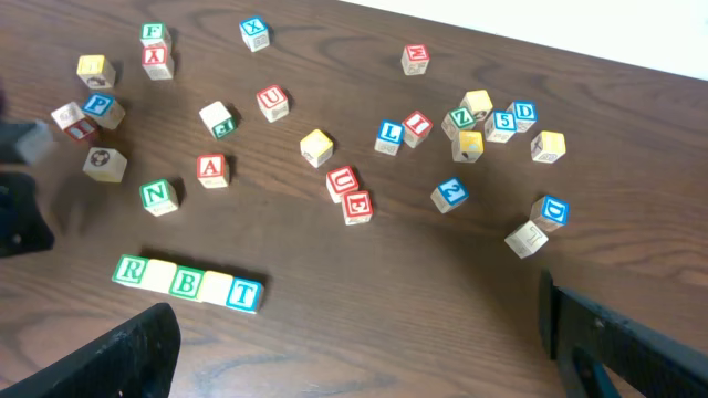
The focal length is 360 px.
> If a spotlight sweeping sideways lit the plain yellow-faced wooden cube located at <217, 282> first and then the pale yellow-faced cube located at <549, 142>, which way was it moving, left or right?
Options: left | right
right
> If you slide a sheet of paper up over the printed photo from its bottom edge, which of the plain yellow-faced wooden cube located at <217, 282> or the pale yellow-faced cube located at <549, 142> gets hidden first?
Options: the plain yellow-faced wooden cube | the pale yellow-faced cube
the plain yellow-faced wooden cube
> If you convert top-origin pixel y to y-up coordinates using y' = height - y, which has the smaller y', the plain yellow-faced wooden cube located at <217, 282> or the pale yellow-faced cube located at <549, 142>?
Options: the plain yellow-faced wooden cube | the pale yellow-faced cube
the plain yellow-faced wooden cube
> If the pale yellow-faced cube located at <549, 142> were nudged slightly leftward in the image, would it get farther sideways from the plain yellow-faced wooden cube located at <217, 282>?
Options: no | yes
no
